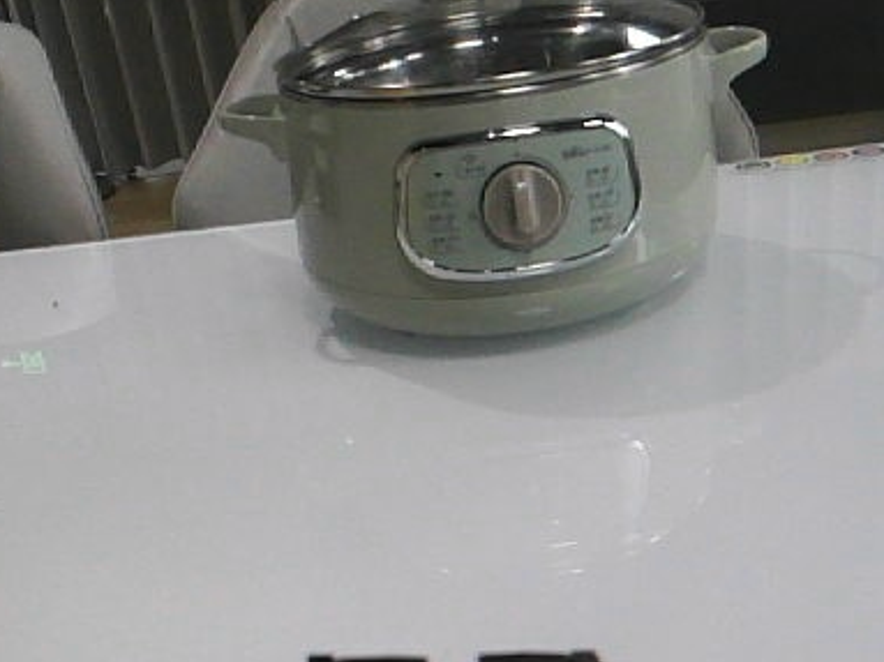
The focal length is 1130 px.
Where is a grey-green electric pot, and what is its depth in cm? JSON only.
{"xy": [497, 141], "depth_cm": 53.3}
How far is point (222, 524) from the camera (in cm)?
48.2
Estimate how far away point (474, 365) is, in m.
0.593
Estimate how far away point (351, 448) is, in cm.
52.7
